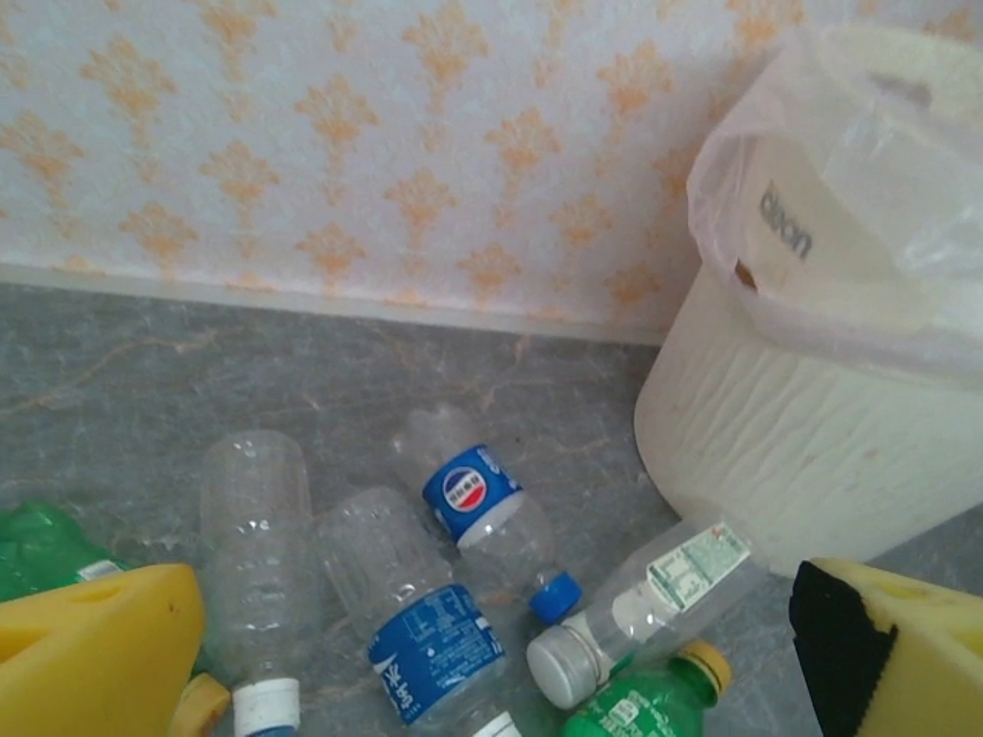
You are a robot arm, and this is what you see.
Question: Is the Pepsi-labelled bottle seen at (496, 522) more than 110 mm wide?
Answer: nope

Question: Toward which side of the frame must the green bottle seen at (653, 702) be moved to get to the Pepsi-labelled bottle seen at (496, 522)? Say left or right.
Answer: left

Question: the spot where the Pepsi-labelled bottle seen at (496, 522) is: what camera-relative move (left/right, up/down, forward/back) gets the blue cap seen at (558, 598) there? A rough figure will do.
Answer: 36 mm to the left, 43 mm up, 9 mm forward

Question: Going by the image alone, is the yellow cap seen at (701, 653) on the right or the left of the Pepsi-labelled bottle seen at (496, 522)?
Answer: right

